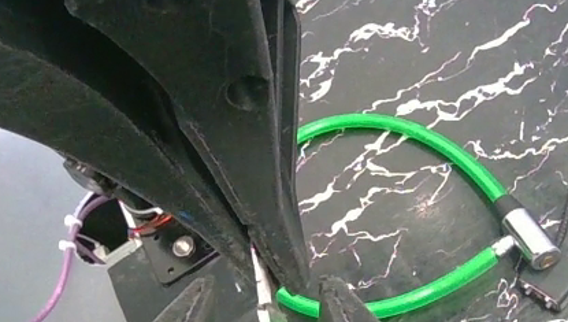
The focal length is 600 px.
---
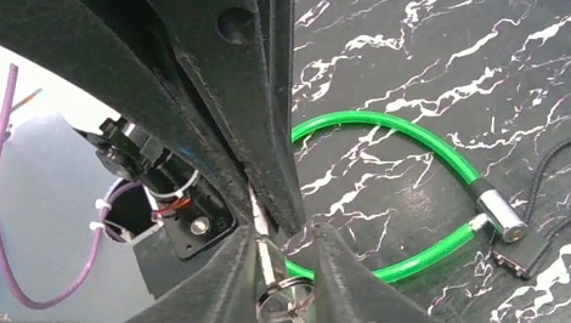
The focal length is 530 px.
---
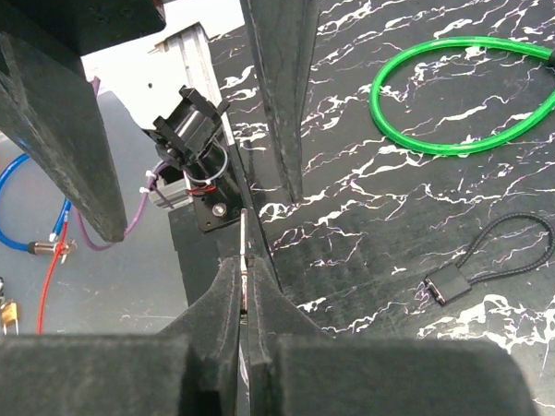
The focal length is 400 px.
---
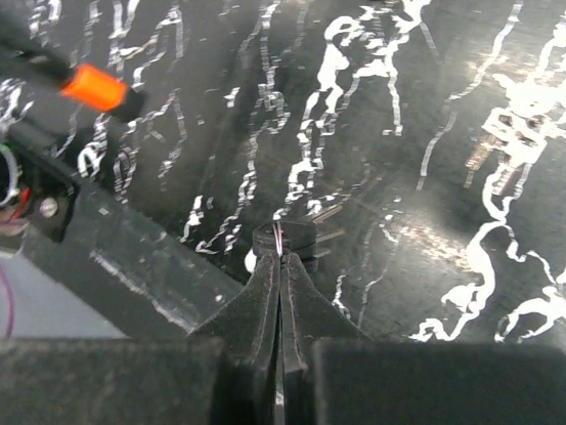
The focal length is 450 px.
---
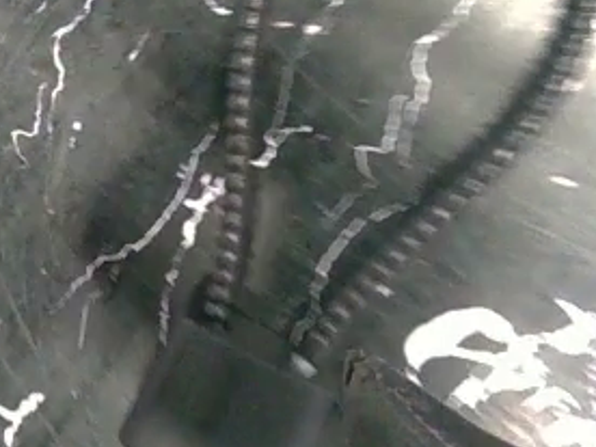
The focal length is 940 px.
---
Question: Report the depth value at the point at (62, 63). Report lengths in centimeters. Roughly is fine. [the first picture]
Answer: 9 centimeters.

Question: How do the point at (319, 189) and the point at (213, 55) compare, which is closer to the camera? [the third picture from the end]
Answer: The point at (319, 189).

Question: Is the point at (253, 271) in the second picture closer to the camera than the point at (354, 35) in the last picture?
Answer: Yes.

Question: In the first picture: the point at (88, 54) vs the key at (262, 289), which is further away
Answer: The key at (262, 289).

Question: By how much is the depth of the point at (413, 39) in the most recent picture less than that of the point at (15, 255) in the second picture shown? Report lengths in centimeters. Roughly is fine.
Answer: 44 centimeters.

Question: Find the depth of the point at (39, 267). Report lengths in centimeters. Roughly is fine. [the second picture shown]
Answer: 60 centimeters.

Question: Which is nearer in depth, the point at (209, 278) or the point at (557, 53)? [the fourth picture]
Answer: The point at (557, 53).

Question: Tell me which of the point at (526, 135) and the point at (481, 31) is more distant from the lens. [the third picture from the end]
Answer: The point at (481, 31).

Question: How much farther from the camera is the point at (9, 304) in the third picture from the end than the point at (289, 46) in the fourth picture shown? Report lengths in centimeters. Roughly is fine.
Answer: 25 centimeters.

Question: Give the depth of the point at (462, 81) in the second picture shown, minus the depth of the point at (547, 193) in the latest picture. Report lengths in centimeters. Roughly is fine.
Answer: 34 centimeters.

